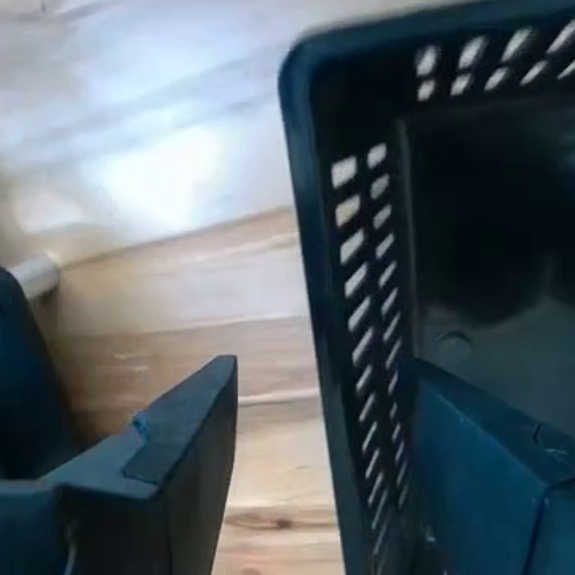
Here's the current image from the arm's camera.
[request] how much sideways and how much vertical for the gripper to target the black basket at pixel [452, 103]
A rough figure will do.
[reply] Right: 29 millimetres and up: 56 millimetres
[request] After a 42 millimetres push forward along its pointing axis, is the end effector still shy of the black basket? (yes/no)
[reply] No
